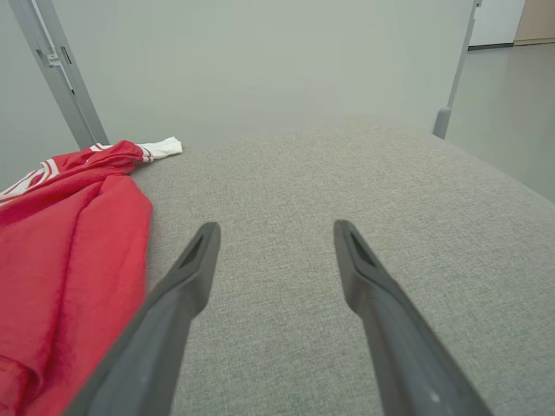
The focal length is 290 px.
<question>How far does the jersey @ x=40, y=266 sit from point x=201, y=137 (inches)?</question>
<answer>They're about 23.9 inches apart.</answer>
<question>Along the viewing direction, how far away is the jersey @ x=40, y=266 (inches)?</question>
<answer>It's roughly 7.5 inches from the lens.</answer>
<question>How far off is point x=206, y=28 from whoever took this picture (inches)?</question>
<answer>24.2 inches, roughly.</answer>
